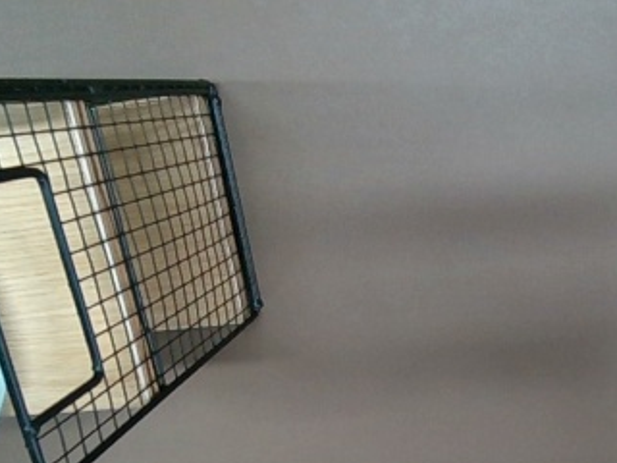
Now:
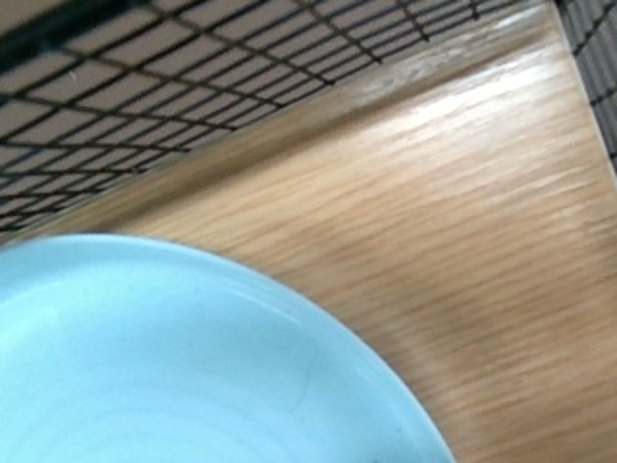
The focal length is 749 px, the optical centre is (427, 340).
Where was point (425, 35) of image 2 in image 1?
[4, 100]
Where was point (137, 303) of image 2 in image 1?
out of view
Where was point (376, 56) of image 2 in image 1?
out of view
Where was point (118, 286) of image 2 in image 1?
out of view
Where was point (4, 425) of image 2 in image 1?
out of view
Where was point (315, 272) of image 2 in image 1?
out of view
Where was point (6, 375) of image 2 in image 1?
out of view
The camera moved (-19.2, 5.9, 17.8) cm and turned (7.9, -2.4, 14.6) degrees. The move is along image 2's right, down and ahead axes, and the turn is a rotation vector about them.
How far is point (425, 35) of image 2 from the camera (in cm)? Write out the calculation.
Same point in image 1: (4, 100)
Lens distortion: small
With the camera's turn undone = (4, 100) rotated by (-7.9, 2.4, -14.6) degrees = (22, 316)
Disparity in x = 22 - 425 = -403 px
Pixels from centre = 22 - 427 = -405 px
Depth = (focal length · move right - pixels from centre · move ahead) / disparity = (749 · (-19.2) - (-405) · 17.8) / (-403) = (-14380.8 - (-7209)) / (-403) = -7171.8 / (-403) = 17.8 cm
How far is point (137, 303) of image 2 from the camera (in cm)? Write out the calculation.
Same point in image 1: out of view, so can't triangulate
Estimated depth ≈ 19.0 cm
